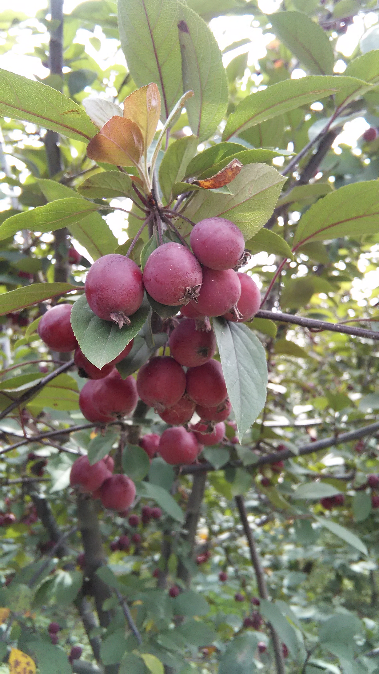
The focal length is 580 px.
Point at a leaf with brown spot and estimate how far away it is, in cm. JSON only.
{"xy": [144, 110], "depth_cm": 22.7}
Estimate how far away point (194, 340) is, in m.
0.266
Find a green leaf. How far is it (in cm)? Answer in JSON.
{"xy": [283, 100], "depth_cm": 26.3}
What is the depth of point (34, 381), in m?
0.349
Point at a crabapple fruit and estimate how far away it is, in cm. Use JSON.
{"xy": [115, 288], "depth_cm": 21.7}
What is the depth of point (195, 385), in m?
0.283
